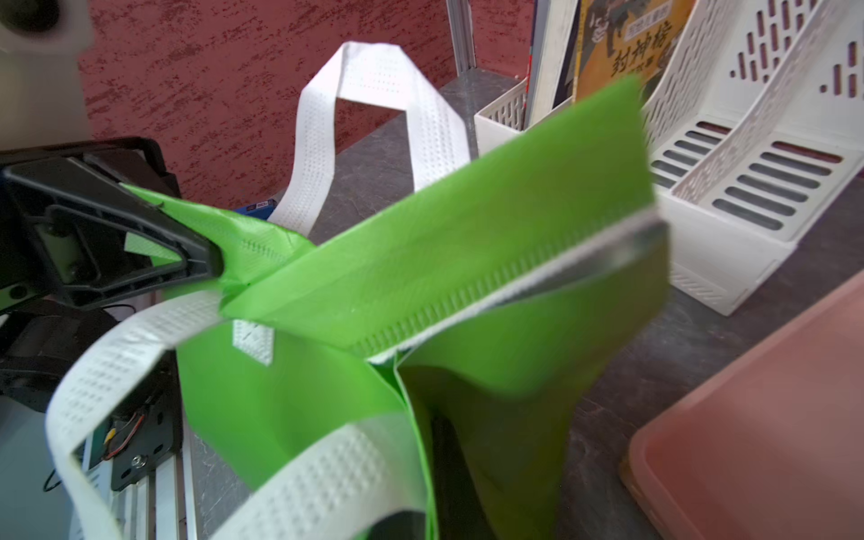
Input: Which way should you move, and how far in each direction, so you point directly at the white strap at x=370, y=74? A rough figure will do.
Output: left 3 centimetres; up 10 centimetres
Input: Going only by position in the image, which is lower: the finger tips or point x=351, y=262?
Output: the finger tips
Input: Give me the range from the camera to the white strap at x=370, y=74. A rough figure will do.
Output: 15 centimetres
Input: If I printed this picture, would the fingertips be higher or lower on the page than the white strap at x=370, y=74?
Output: lower
